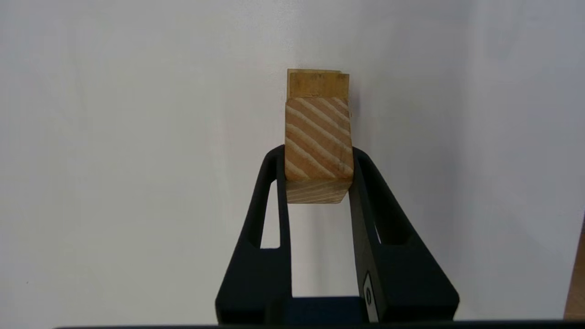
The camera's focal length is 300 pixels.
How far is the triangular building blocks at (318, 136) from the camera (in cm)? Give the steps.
Actual size ≈ 2.6 cm
Edges: (284, 136), (351, 136)
Apparent size = 351 - 284 = 67 px
Distance from the camera = focal length · actual size / apparent size = 300 · 2.6 / 67 = 11.6 cm
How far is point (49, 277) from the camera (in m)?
0.274
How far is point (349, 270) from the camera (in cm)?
22.4
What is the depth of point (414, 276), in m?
0.072
